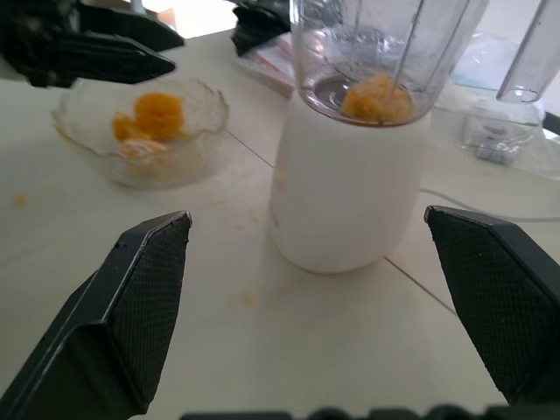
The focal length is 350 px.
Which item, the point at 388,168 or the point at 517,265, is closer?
the point at 517,265

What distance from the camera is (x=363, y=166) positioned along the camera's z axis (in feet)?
0.792

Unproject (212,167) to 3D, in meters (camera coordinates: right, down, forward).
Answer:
(-0.075, -0.050, 0.408)

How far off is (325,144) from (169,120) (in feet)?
0.861

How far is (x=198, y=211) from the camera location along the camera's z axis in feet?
1.159

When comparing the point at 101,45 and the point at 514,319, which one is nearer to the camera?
the point at 514,319

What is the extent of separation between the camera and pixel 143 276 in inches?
2.72

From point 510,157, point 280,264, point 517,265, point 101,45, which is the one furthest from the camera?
point 510,157

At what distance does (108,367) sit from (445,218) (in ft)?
0.283

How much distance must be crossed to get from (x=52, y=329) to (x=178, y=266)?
3.9 centimetres

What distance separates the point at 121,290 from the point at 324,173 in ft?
0.669

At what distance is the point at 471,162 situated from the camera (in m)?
0.445

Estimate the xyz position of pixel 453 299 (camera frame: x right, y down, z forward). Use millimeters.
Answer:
(46, 23, 89)

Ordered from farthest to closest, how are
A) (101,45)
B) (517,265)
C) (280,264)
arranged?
(280,264) > (101,45) > (517,265)

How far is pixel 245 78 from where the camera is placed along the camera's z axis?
1.915 ft

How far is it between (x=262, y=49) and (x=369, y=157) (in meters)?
0.422

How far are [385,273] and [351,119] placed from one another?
0.150m

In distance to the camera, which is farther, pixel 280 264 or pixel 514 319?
pixel 280 264

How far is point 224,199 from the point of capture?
0.369 m

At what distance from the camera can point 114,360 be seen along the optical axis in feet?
0.199

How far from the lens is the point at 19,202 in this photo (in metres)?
0.344

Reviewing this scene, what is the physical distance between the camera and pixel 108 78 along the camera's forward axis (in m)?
0.233

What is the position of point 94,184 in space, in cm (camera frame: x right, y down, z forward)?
(-19.5, -2.7, 37.0)
